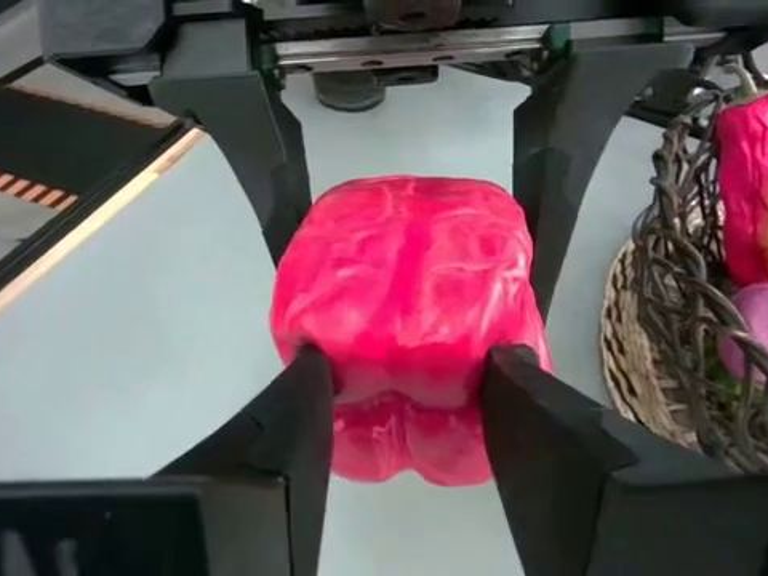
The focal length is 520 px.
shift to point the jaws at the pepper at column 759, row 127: Right: 175mm; up: 39mm.
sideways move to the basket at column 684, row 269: Right: 114mm.
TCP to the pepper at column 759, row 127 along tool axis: 163mm.
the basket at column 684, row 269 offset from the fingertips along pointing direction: 100mm.
